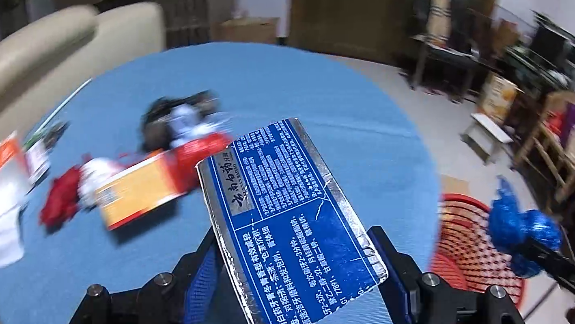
Q: Fingers open to 3.6 inches. Is the flattened blue toothpaste box at (291, 220) narrow enough for them? Answer yes or no.
A: Yes.
Q: Horizontally, relative to the flattened blue toothpaste box at (291, 220), is the basket at (469, 244) left or right in the picture?
A: right
Q: Which side of the image would the orange box at (141, 196) move toward on its way to the basket at (469, 244), the left or the right?
A: right
Q: Would carrying the flattened blue toothpaste box at (291, 220) to the basket at (469, 244) move it farther from the camera or closer to the camera?
A: farther
Q: hey, quick one: if someone slid the flattened blue toothpaste box at (291, 220) over to the orange box at (141, 196), would it be getting closer to the camera or farther from it?
A: farther
